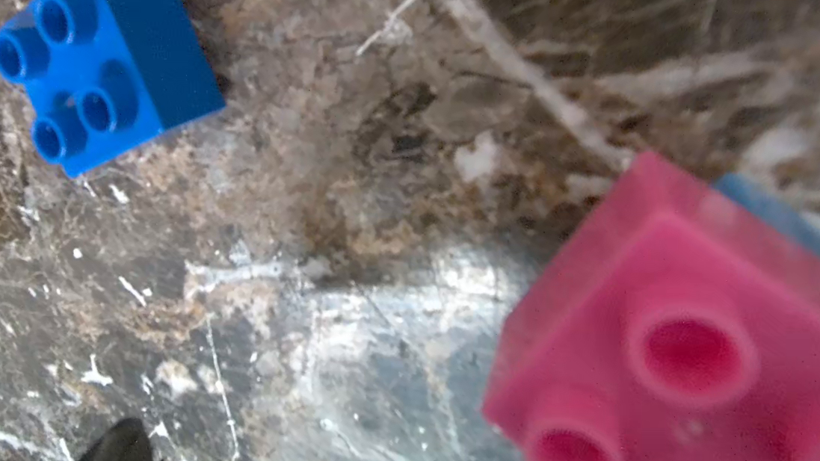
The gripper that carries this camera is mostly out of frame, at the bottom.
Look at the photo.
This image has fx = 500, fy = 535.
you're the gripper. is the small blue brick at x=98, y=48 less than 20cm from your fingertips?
yep

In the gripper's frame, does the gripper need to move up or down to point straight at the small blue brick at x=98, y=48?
up

